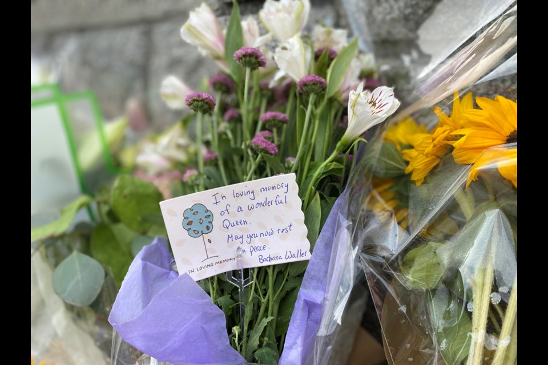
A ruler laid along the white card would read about 10.1 cm.
